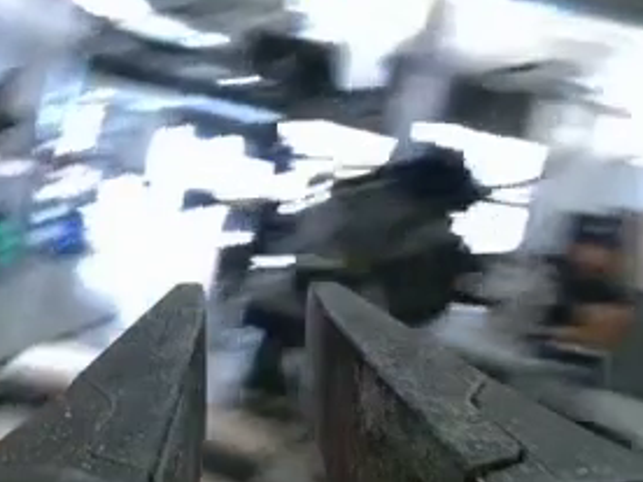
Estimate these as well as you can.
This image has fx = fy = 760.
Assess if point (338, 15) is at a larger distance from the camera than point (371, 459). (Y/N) Y
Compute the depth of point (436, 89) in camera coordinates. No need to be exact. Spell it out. three hundred eighty-four centimetres
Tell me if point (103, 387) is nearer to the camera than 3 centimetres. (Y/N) N
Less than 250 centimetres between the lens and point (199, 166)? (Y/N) N
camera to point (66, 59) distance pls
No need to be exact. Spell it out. four hundred twenty-nine centimetres
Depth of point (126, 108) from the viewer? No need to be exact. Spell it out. four hundred thirty-six centimetres
